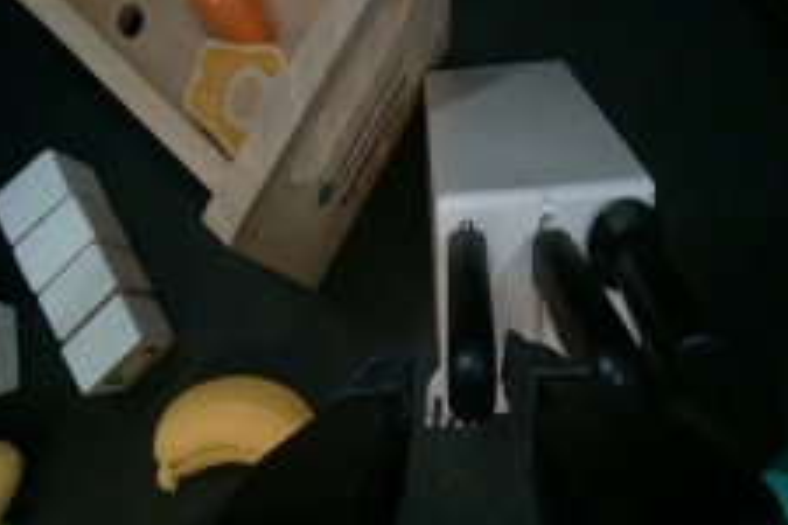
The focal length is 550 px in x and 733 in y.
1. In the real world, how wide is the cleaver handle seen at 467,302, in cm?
Around 1.1 centimetres across.
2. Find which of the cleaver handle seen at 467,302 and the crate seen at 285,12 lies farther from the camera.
The crate is deeper.
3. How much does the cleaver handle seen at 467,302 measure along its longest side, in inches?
It comes to about 2.0 inches.
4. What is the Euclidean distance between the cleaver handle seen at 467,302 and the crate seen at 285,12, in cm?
About 22.1 centimetres apart.
